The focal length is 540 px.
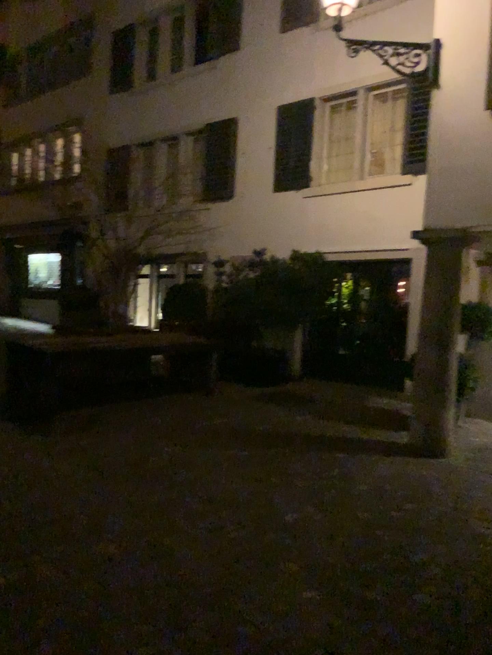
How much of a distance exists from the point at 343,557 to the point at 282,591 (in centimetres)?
55

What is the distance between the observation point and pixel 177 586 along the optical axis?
8.92 feet

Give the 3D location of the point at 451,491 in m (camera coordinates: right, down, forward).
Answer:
(1.66, 1.38, 4.37)

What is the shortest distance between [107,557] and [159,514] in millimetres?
671

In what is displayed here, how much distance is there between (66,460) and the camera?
14.5 feet

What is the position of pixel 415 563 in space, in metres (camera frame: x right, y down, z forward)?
(0.99, 1.41, 3.14)

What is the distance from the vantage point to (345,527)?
3.58m

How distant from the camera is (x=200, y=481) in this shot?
4.24 m

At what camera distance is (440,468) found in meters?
4.98

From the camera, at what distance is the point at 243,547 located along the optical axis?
322cm

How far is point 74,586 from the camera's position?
8.65 ft

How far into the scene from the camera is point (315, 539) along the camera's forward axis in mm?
3381

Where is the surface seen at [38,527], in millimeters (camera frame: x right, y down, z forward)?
(-1226, 1229, 3211)

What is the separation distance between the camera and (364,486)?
4359mm
